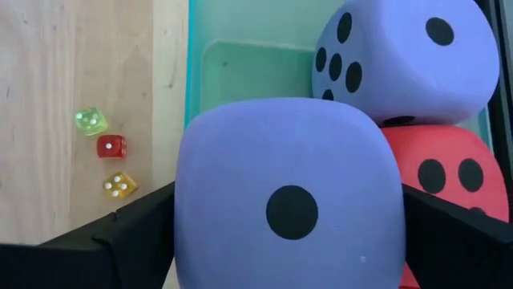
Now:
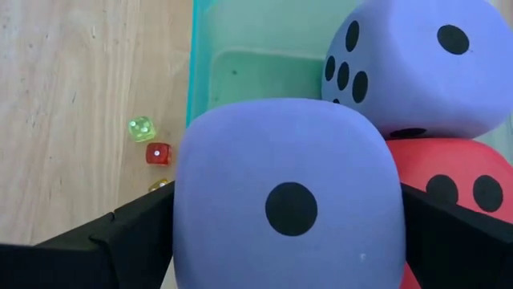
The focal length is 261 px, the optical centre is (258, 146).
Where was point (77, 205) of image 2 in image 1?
[23, 206]
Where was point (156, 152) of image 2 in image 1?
[108, 145]
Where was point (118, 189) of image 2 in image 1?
[69, 186]
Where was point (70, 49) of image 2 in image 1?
out of view
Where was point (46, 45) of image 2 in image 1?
out of view
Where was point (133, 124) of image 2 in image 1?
[79, 116]
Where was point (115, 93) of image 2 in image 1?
[58, 84]
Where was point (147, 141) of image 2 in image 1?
[97, 134]
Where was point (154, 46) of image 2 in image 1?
[98, 32]
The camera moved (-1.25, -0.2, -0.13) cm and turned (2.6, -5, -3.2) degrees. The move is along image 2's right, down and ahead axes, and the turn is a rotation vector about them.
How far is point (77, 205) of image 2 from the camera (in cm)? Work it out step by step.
Same point in image 1: (23, 206)
Lens distortion: small
Corrected for the turn = (23, 206) rotated by (-2.6, 5, 3.2) degrees = (56, 202)
Disparity in x = 56 - 77 = -21 px
Pixels from centre = 56 - 258 = -202 px
Depth = (focal length * move right - pixels from centre * move ahead) / disparity = (261 * (-1.25) - (-202) * (-0.13)) / (-21) = (-326.25 - 26.26) / (-21) = -352.51 / (-21) = 16.8 cm
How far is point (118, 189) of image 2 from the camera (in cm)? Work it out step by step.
Same point in image 1: (69, 186)
Lens distortion: small
Corrected for the turn = (69, 186) rotated by (-2.6, 5, 3.2) degrees = (98, 186)
Disparity in x = 98 - 118 = -20 px
Pixels from centre = 98 - 258 = -160 px
Depth = (focal length * move right - pixels from centre * move ahead) / disparity = (261 * (-1.25) - (-160) * (-0.13)) / (-20) = (-326.25 - 20.8) / (-20) = -347.05 / (-20) = 17.4 cm
